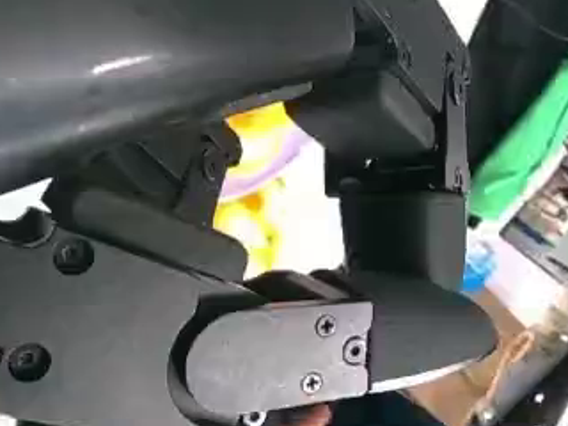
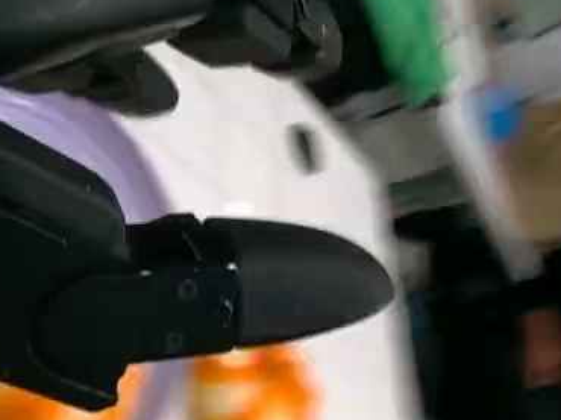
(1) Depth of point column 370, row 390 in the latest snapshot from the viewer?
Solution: 0.54 meters
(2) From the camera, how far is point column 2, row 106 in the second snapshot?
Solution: 0.28 meters
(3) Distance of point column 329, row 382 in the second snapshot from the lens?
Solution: 0.49 meters
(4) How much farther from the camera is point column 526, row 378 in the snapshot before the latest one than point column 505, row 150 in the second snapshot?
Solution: 4.29 meters
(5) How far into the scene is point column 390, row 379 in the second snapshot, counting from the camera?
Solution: 0.58 meters
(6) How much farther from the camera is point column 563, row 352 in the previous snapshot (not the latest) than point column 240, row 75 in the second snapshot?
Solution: 4.85 meters
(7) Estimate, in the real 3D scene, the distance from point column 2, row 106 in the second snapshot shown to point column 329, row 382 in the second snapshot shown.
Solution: 0.33 meters
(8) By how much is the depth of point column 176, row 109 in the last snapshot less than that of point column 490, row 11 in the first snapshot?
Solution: 0.45 meters
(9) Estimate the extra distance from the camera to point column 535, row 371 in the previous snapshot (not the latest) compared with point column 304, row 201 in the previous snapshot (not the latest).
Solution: 4.79 meters
